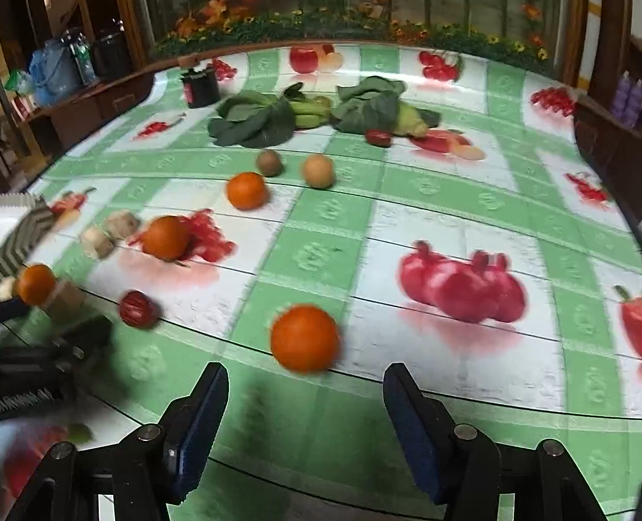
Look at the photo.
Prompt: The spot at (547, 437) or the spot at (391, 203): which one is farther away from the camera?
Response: the spot at (391, 203)

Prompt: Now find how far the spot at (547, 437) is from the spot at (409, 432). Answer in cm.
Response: 10.5 cm

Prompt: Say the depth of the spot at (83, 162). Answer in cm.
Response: 35.5 cm

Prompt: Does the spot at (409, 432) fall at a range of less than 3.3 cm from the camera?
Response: no

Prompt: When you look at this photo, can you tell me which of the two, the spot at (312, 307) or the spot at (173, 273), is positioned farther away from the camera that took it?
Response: the spot at (173, 273)

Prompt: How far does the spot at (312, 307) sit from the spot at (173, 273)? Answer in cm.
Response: 10.7 cm

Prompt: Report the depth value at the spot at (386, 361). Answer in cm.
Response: 15.1 cm

